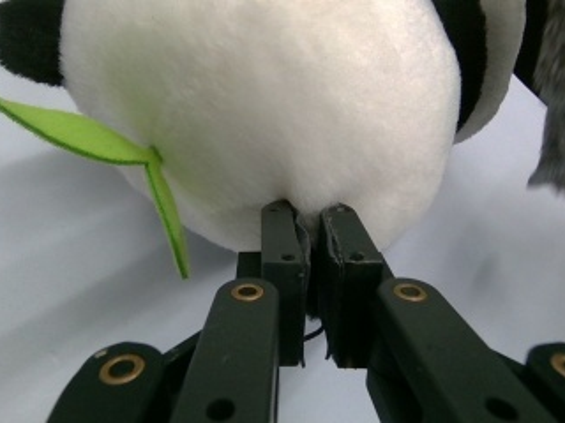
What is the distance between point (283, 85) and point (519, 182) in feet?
1.032

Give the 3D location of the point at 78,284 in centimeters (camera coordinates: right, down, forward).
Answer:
(-7.7, 2.8, 14.3)

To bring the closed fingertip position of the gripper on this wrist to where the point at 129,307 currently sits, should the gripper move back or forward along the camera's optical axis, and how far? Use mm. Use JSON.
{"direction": "forward", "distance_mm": 33}

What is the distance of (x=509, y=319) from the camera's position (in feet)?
0.796

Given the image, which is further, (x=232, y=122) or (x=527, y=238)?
(x=527, y=238)

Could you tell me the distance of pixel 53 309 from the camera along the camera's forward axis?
13.5cm

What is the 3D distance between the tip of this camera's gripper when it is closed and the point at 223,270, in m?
0.070

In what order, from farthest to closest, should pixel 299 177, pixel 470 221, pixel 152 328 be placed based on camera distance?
pixel 470 221
pixel 152 328
pixel 299 177

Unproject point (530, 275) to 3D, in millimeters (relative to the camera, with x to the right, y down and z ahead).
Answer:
(177, 46, 276)

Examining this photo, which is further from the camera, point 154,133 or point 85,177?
point 85,177

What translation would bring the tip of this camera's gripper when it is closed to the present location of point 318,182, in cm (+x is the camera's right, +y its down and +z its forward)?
(0.3, -1.5, -1.8)

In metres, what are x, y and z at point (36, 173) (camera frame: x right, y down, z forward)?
(-0.102, -0.016, 0.156)

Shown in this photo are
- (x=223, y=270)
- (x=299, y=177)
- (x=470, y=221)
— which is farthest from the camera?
(x=470, y=221)

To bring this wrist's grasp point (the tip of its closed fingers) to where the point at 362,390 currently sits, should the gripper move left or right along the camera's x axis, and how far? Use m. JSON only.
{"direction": "right", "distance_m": 0.030}

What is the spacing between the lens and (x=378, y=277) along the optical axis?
0.252ft

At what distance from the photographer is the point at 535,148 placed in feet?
1.272

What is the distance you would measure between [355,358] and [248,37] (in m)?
0.082

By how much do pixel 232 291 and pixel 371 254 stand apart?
0.095ft

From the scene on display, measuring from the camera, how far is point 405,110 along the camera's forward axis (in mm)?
113

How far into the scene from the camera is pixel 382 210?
0.344 feet

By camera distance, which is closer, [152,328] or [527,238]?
[152,328]

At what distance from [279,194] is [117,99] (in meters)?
0.047

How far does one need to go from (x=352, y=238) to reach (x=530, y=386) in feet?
0.130

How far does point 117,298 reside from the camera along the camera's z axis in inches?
5.77

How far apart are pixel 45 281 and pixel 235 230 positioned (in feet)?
0.260

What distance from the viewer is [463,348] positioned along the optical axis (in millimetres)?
56

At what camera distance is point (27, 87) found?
173mm
